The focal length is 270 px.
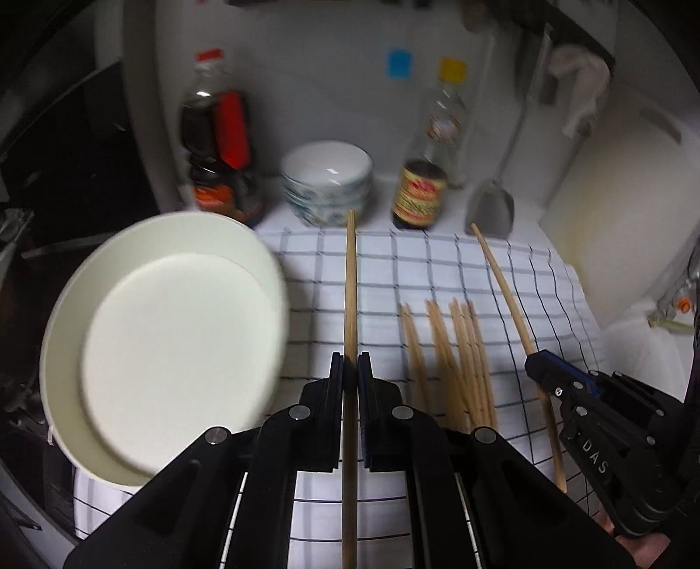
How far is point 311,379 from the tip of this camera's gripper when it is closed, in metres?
0.13

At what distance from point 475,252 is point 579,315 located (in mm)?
228

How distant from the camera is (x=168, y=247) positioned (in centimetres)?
28.1

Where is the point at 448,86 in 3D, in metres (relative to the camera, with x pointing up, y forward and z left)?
(0.242, 0.231, -0.116)

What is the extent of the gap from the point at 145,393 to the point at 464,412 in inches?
12.43

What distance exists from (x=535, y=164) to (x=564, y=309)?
0.892 ft

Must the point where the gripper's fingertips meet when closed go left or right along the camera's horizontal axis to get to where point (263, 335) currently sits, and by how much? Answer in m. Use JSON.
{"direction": "left", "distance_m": 0.083}

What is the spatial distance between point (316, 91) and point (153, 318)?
0.36 metres

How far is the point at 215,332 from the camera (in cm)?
23.9

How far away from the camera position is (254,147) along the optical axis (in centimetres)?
35.5

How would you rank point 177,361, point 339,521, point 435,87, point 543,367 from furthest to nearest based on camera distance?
point 435,87 > point 177,361 > point 339,521 > point 543,367

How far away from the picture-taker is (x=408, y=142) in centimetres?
36.4

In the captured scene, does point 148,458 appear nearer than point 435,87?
Yes

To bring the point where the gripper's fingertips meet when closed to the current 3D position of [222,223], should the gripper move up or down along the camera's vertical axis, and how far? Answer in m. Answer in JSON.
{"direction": "up", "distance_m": 0.110}

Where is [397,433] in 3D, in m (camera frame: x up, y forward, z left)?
(-0.044, 0.075, -0.015)

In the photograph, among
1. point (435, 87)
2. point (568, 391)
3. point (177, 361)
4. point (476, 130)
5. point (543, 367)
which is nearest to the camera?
point (568, 391)

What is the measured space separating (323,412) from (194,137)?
327mm

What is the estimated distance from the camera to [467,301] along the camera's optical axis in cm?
32.2

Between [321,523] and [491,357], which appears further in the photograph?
[491,357]

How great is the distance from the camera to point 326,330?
280 mm

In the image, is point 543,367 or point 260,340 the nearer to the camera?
point 543,367

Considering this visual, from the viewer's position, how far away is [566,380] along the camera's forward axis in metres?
0.12

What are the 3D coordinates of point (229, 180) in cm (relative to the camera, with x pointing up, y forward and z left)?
(14.0, 29.0, 15.0)

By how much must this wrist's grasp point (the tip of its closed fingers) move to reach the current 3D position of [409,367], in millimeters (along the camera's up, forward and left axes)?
(-41, 133, -61)

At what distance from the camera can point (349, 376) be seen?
0.12m

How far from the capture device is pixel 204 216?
26.0 centimetres

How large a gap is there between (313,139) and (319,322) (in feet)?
0.89
